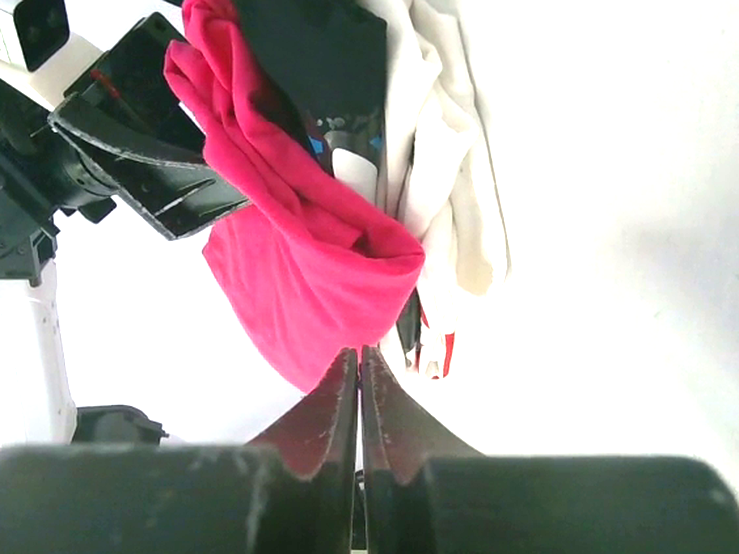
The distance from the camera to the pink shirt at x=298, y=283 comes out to 251 mm.
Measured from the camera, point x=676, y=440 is 139 mm away.
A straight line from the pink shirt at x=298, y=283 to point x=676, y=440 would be 170 mm long.
